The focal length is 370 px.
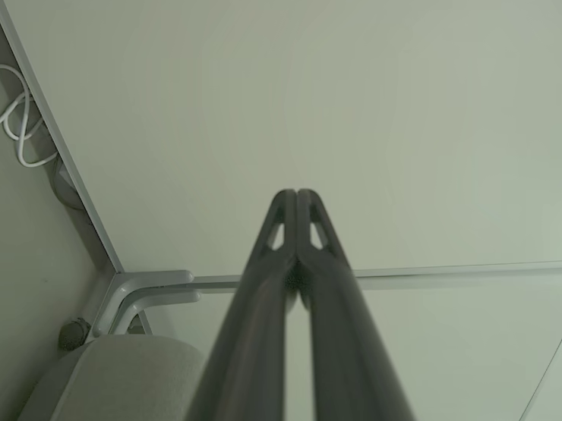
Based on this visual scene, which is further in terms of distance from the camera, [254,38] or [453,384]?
[453,384]

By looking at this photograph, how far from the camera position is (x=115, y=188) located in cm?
77.0

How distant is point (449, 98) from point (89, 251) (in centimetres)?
86.1

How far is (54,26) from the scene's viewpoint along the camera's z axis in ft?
1.86

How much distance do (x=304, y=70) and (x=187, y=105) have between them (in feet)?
0.70

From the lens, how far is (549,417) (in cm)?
133.3

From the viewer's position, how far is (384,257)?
870 millimetres

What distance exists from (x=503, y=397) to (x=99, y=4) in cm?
157.3

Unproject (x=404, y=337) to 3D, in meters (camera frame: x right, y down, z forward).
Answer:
(0.348, 0.360, 1.068)

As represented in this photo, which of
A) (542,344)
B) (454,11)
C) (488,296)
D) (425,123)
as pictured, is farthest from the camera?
(542,344)

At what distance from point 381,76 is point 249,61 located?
0.22 m

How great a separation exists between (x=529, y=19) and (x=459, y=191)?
33.9 centimetres

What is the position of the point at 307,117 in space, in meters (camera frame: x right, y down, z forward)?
(0.046, -0.166, 0.652)

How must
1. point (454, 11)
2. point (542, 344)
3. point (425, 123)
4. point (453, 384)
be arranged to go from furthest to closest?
point (453, 384), point (542, 344), point (425, 123), point (454, 11)

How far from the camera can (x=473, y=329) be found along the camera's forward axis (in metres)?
1.03

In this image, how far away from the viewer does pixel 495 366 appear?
3.753ft

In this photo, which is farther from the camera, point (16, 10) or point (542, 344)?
point (542, 344)

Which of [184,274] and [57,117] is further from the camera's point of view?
[184,274]

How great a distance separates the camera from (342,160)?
706mm

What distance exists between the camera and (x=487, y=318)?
3.266 feet

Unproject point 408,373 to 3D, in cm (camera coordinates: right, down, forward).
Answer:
(39.2, 50.0, 116.3)

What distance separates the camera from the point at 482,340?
1062 millimetres

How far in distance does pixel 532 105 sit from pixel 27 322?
999 mm
